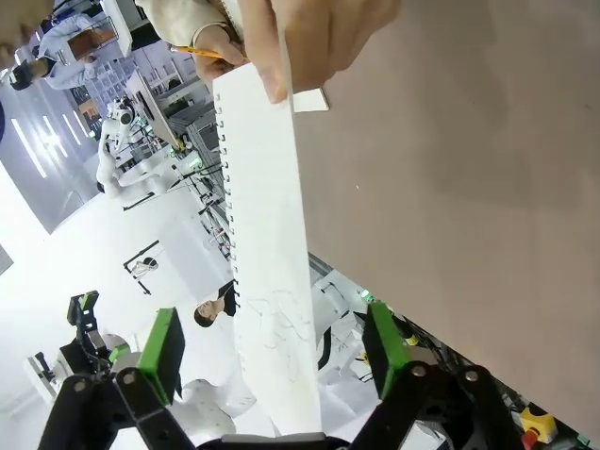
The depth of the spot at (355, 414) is nine hundred eleven millimetres.
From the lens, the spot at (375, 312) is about one hundred thirty-five millimetres away.
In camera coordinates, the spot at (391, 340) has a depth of one hundred seventeen millimetres.
